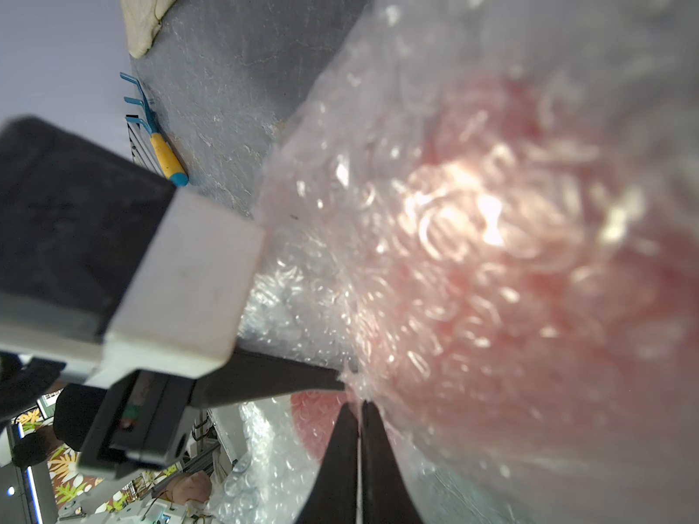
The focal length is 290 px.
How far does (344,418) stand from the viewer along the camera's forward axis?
85 mm

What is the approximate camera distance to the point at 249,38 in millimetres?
221

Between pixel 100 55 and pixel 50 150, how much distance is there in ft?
2.130

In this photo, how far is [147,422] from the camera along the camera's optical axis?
0.355 feet

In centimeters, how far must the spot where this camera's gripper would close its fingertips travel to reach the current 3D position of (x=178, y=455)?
7.2

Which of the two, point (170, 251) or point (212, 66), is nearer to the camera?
point (170, 251)

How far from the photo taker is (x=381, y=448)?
0.073 meters

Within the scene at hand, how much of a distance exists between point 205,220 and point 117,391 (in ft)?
0.289

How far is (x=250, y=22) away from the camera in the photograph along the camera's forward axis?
215 mm

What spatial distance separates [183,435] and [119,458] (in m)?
0.019

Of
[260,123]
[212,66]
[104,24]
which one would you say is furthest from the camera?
[104,24]

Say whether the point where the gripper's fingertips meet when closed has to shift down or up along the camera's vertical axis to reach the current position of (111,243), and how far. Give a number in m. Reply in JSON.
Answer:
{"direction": "up", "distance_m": 0.051}

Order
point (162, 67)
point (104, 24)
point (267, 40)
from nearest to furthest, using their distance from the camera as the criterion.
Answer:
point (267, 40), point (162, 67), point (104, 24)

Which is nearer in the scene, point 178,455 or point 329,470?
point 329,470

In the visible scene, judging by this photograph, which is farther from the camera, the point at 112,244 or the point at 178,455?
the point at 178,455

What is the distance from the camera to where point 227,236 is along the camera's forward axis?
65mm

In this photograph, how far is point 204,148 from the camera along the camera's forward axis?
340 mm

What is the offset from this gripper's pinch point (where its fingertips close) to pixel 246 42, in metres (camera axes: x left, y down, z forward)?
(0.082, -0.207, 0.128)

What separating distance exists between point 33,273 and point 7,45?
0.671 metres

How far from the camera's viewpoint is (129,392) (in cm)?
11.1

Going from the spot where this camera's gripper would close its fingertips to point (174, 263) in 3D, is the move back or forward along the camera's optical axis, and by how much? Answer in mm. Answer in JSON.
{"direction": "back", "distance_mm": 39}

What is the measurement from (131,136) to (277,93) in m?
0.572

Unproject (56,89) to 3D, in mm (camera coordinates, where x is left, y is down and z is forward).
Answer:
(497, -273, 501)

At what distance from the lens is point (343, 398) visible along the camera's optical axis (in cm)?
15.2

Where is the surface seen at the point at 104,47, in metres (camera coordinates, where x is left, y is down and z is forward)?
(0.406, -0.332, 0.486)

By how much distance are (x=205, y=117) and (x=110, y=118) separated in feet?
1.377

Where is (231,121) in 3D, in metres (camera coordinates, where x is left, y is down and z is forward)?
(0.111, -0.124, 0.276)
